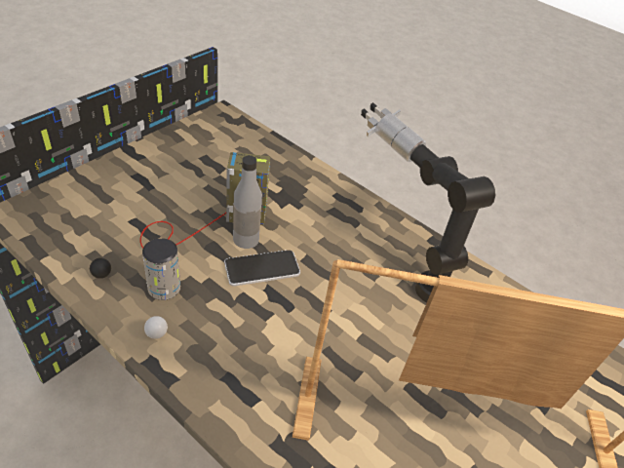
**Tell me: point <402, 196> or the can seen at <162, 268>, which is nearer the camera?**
Between point <402, 196> and the can seen at <162, 268>, the one more in the foreground is the can seen at <162, 268>.

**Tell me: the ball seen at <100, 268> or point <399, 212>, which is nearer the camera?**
Between the ball seen at <100, 268> and point <399, 212>, the one more in the foreground is the ball seen at <100, 268>.

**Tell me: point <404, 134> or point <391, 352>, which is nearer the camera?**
Between point <404, 134> and point <391, 352>, the one more in the foreground is point <391, 352>.

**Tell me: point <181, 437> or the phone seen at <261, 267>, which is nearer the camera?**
Between point <181, 437> and the phone seen at <261, 267>, the one more in the foreground is the phone seen at <261, 267>.

